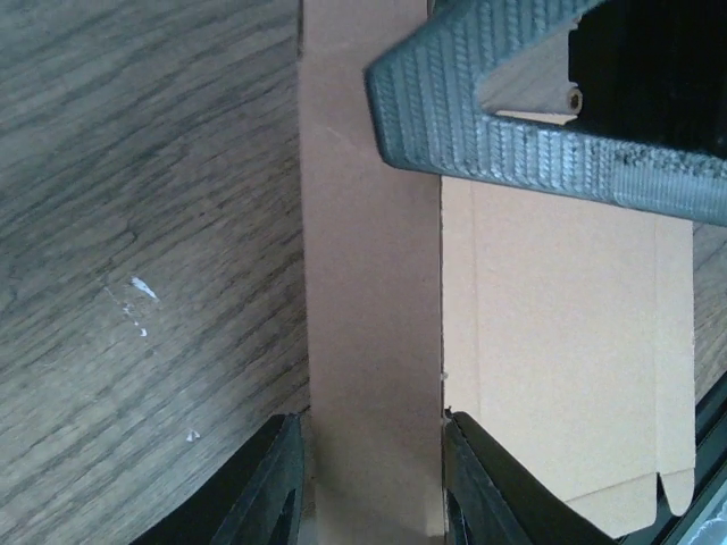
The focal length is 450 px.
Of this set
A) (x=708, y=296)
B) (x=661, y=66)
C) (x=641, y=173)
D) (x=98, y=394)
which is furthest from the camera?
(x=708, y=296)

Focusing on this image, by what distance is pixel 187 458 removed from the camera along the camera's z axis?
0.599 feet

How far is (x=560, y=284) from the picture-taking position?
0.686 ft

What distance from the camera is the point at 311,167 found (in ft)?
0.252

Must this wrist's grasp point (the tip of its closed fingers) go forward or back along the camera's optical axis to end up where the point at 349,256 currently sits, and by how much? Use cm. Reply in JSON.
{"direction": "back", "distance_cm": 1.7}

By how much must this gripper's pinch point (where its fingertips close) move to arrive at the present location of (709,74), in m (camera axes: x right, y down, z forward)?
(0.074, -0.079, 0.001)

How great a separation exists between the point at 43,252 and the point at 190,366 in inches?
2.67

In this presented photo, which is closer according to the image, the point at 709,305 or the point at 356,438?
the point at 356,438

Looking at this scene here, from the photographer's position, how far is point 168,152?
0.175m

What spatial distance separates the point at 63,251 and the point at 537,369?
0.678ft

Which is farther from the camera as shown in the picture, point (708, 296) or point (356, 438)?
point (708, 296)

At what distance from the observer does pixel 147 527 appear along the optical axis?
0.584ft

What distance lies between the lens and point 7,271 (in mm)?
158

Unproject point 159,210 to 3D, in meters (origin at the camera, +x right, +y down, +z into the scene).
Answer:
(-0.082, -0.026, 0.175)

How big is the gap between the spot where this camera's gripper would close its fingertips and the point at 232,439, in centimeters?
11.6

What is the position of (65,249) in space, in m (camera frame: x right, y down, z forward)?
(-0.113, -0.010, 0.164)

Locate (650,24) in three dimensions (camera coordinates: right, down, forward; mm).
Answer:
(59, -53, 92)

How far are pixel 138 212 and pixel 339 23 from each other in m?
0.131

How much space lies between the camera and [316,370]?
0.083 m

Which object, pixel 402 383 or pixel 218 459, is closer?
pixel 402 383

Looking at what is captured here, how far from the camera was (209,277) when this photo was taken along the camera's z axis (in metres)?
0.183

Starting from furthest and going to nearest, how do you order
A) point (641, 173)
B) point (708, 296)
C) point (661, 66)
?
1. point (708, 296)
2. point (661, 66)
3. point (641, 173)

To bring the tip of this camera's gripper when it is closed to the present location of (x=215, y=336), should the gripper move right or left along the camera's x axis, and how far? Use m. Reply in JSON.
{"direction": "left", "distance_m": 0.064}

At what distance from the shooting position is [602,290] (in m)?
0.224

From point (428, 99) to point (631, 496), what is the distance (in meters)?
0.287

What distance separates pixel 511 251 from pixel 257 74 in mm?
131

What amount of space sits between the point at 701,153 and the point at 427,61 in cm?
4.2
